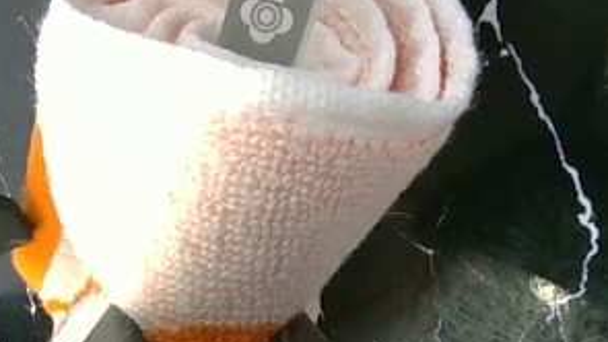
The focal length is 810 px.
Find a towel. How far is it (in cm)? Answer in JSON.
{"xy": [205, 184], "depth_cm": 10.3}
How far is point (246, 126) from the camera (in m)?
0.10
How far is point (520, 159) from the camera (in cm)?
13.5
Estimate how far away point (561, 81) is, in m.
0.13
